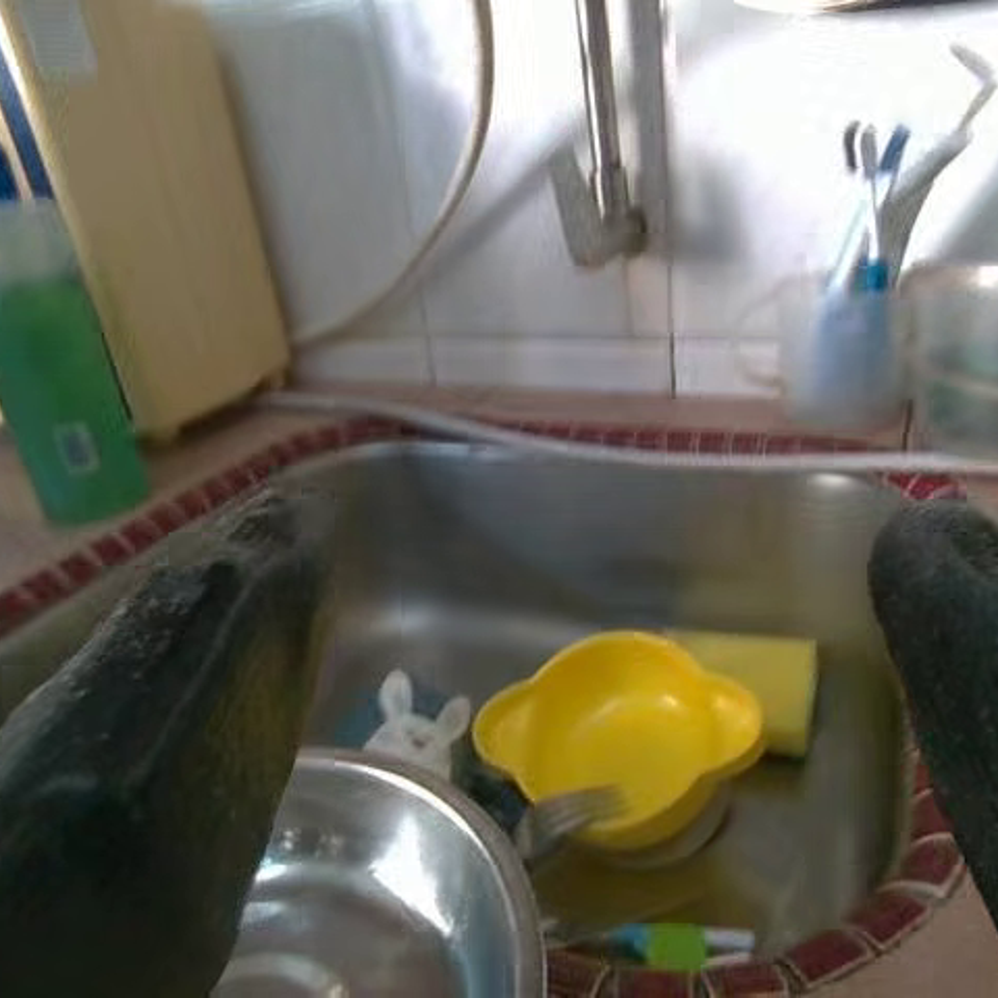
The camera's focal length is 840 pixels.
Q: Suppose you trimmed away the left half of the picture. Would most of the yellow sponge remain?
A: yes
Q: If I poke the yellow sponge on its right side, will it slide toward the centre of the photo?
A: yes
